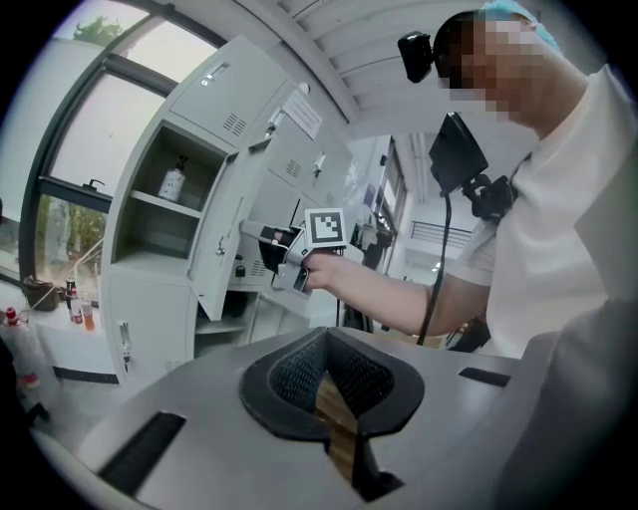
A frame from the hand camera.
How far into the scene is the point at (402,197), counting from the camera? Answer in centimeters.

527.6

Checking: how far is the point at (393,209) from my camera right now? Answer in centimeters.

440.9

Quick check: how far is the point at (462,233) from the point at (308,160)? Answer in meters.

6.786

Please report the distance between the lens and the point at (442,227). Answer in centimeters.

507.1

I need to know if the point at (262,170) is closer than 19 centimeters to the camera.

No.

